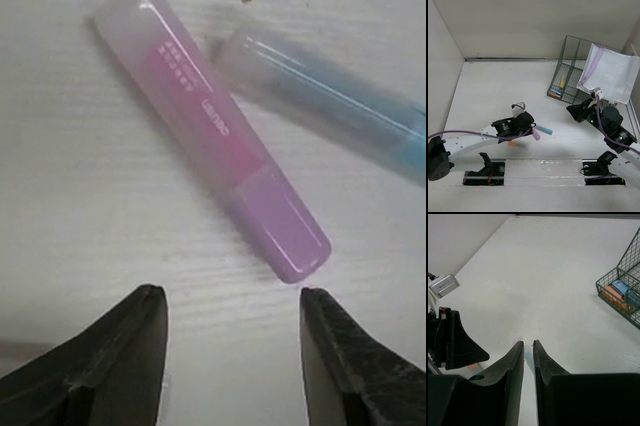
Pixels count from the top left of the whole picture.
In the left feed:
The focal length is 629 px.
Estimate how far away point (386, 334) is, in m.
0.274
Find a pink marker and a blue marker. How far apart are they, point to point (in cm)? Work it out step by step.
Pink marker: at (214, 125), depth ~ 21.9 cm
Blue marker: at (354, 108), depth ~ 23.7 cm
Difference in the image plane ~ 5.3 cm
Depth difference = 23.7 - 21.9 = 1.8 cm
Distance = sqrt(difference in the image plane**2 + depth difference**2) = sqrt(5.3**2 + 1.8**2) = 5.6 cm
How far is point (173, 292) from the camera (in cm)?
23.6
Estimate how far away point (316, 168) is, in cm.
24.3
